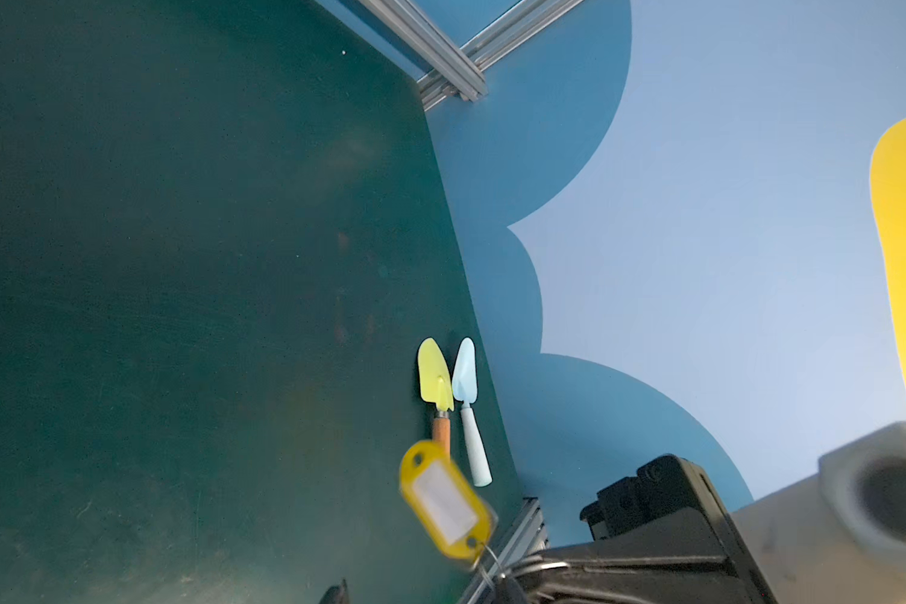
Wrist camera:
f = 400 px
<question>Along the approach axis only, how far from the fingertips to the yellow trowel seen at 432,364?</question>
<answer>40.5 cm.</answer>
<question>Please report the left/right offset of the yellow trowel seen at 432,364 from the gripper.</question>
<answer>1.9 cm to the right.</answer>
